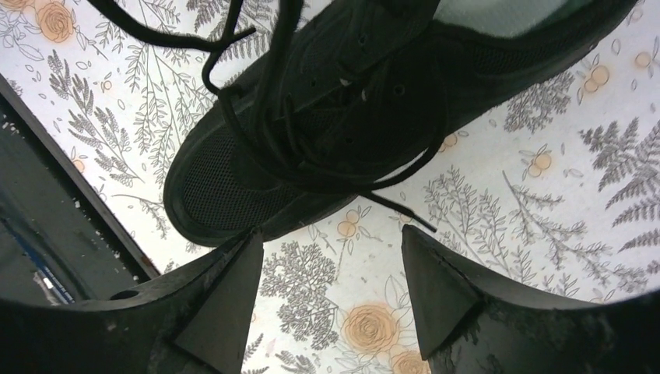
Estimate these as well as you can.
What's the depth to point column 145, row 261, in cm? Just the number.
26
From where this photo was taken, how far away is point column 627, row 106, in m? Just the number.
0.20
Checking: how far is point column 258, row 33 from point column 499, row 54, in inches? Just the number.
6
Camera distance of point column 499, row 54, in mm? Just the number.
124
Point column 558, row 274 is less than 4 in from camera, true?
no
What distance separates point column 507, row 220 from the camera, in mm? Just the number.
224
